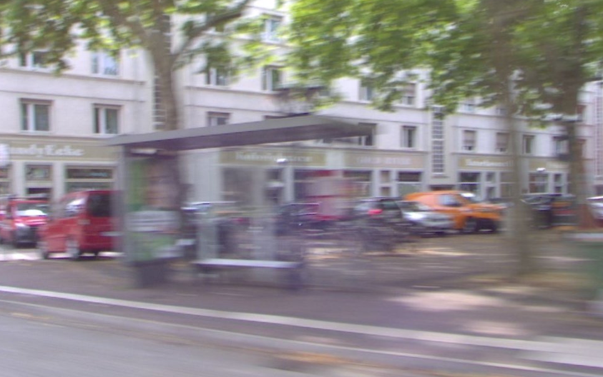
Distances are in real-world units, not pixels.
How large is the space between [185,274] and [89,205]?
4.66m

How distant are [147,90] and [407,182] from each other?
20.1 metres

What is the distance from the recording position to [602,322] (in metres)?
6.84

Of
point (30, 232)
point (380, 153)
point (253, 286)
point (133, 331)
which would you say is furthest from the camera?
point (380, 153)

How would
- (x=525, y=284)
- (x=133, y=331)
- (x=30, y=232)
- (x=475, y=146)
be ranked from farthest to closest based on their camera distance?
(x=475, y=146), (x=30, y=232), (x=525, y=284), (x=133, y=331)

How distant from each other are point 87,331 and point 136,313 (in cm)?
69

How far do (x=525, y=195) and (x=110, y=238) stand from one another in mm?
10237

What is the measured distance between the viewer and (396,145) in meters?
43.8

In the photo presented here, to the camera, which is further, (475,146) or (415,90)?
(475,146)

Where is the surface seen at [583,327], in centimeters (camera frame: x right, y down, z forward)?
(303, 144, 663)

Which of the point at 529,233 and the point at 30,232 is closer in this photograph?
the point at 529,233

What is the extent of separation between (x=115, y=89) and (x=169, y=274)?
23.6 m

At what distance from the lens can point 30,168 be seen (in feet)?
113

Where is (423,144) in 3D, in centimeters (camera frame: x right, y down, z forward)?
(888, -305, 4532)

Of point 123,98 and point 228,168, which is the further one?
point 228,168

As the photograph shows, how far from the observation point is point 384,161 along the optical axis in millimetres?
43070

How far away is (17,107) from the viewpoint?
29594 millimetres

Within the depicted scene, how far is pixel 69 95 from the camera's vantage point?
102 feet

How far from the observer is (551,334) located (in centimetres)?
646

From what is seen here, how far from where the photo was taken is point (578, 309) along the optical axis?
7727 mm

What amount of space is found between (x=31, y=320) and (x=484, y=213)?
1901 centimetres

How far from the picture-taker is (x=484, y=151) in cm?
4917

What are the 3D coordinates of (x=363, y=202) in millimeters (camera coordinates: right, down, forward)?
(925, 211, 9227)
